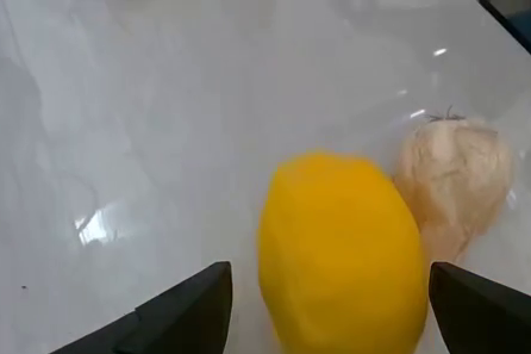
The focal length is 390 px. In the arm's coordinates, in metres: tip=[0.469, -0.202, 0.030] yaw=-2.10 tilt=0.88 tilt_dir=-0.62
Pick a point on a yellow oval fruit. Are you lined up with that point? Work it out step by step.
Yellow oval fruit: pixel (345, 281)
Going straight down, the gripper lands at: (335, 285)
Offset right in the picture ~ -0.002 m
Offset up in the picture ~ -0.008 m
Picture right, in the arm's axes = (cos(yaw), sin(yaw)) = (cos(-2.10), sin(-2.10)) = (-0.505, -0.863)
Picture up, in the arm's axes = (-sin(yaw), cos(yaw)) = (0.863, -0.505)
Move = offset right * picture right + offset up * picture up = -0.002 * (-0.505, -0.863) + (-0.008) * (0.863, -0.505) = (-0.006, 0.006) m
Goal = tip + move = (0.469, -0.202) + (-0.006, 0.006) = (0.463, -0.196) m
Length of the move = sqrt((-0.006)**2 + 0.006**2) = 0.008 m
Lined up (within 0.02 m)? 0.008 < 0.02, so yes
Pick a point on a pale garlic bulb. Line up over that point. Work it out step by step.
Pale garlic bulb: pixel (455, 185)
Going straight down, the gripper lands at: (335, 285)
Offset right in the picture ~ 0.033 m
Offset up in the picture ~ 0.024 m
Picture right, in the arm's axes = (cos(yaw), sin(yaw)) = (cos(-2.10), sin(-2.10)) = (-0.505, -0.863)
Picture up, in the arm's axes = (-sin(yaw), cos(yaw)) = (0.863, -0.505)
Move = offset right * picture right + offset up * picture up = 0.033 * (-0.505, -0.863) + 0.024 * (0.863, -0.505) = (0.004, -0.041) m
Goal = tip + move = (0.469, -0.202) + (0.004, -0.041) = (0.473, -0.243) m
Length of the move = sqrt(0.004**2 + (-0.041)**2) = 0.041 m
Lined up before moving (within 0.02 m)? 0.041 >= 0.02, so no
